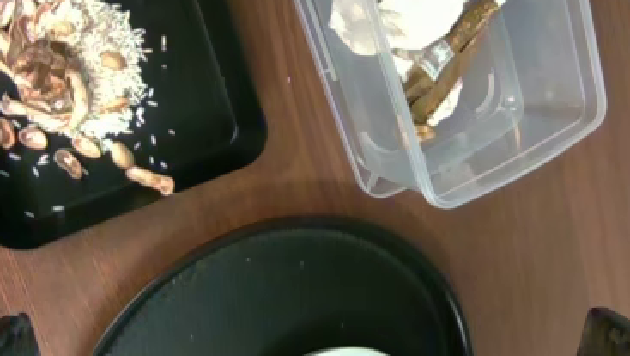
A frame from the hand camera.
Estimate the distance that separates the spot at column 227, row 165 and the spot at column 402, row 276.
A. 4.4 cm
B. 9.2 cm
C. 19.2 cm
C
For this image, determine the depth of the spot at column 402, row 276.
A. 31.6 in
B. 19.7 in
B
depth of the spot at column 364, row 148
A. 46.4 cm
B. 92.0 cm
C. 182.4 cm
A
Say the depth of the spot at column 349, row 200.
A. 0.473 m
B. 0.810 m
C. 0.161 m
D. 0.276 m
A
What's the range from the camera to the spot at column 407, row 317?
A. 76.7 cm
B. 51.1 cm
B
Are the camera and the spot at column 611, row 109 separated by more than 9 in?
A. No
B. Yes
B
